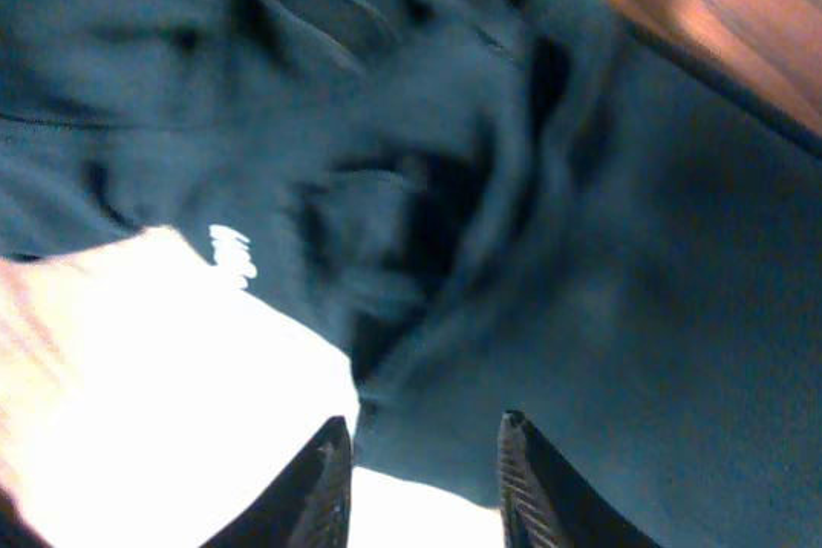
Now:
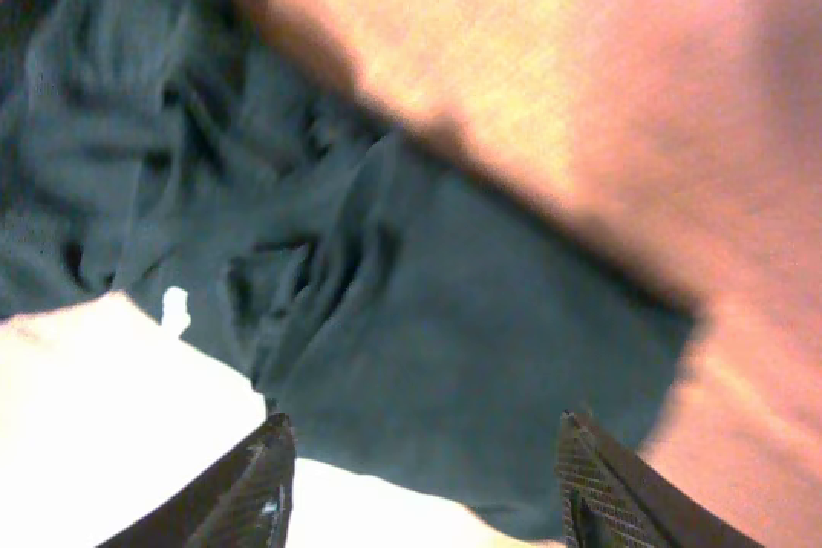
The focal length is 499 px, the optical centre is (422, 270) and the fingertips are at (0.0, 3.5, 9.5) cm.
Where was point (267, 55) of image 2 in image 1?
out of view
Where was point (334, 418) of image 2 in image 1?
[460, 431]
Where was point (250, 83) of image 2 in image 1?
out of view
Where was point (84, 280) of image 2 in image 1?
[119, 213]
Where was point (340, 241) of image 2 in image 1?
[459, 155]
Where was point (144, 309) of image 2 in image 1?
[196, 249]
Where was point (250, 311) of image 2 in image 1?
[323, 257]
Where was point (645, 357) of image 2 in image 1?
out of view
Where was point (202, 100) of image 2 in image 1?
out of view
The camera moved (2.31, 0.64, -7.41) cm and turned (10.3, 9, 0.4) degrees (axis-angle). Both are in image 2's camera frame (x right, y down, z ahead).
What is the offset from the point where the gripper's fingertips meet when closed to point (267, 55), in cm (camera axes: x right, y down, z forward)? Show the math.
Match in image 1: out of view, so can't triangulate
Depth ≈ 23.3 cm
Right of the camera = (x − centre x) × depth / focal length = (267 − 422) × 23.3 / 499 = -7.2 cm
Down from the camera = (y − centre y) × depth / focal length = (55 − 270) × 23.3 / 499 = -10.0 cm
From the fingertips = (right, down, depth) − fingertips = (-7.2, -10.0, 23.3) − (0.0, 3.5, 9.5) = (-7.2, -13.5, 13.8) cm
Between the fingers? no
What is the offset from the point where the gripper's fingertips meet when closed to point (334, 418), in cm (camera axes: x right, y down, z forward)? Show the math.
Match in image 1: (460, 431)
Lens distortion: small
Without the rotation = (460, 431) rotated by (-10.3, -9, -0.4) degrees = (383, 538)
Shift in y = 538 − 418 = 120 px
Pixels from centre = 538 − 270 = 268 px
Depth = (focal length × move down − pixels from centre × move ahead) / shift = (499 × 0.64 − 268 × (-7.41)) / 120 = (319.36 − (-1985.88)) / 120 = 2305.24 / 120 = 19.2 cm
Right of the camera = (x − centre x) × depth / focal length = (334 − 422) × 19.2 / 499 = -3.4 cm
Down from the camera = (y − centre y) × depth / focal length = (418 − 270) × 19.2 / 499 = 5.7 cm
From the fingertips = (right, down, depth) − fingertips = (-3.4, 5.7, 19.2) − (0.0, 3.5, 9.5) = (-3.4, 2.2, 9.7) cm
Between the fingers? no
